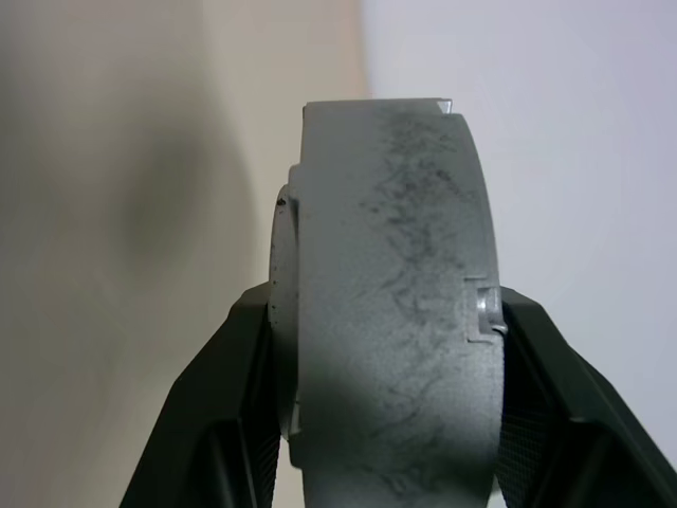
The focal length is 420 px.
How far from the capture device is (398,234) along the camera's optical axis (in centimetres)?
6.5

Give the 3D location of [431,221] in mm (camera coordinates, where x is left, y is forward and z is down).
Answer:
(-15, 66, -6)

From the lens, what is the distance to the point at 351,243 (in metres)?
0.063

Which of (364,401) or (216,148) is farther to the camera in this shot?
(216,148)

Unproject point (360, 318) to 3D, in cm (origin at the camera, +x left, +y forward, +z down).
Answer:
(-0.3, 6.0, 0.9)

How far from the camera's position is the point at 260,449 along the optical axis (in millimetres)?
68

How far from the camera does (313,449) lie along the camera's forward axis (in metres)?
0.061

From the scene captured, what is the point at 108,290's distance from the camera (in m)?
0.099

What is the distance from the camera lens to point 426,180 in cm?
6.8

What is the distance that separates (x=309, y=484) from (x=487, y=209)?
0.052m

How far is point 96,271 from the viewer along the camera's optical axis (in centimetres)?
9.8

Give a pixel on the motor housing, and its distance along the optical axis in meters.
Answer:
(386, 307), 0.061 meters

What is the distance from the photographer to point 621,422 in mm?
62

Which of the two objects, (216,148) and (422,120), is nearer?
(422,120)

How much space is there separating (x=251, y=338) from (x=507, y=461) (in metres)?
0.050

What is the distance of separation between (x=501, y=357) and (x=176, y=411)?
4.9 centimetres
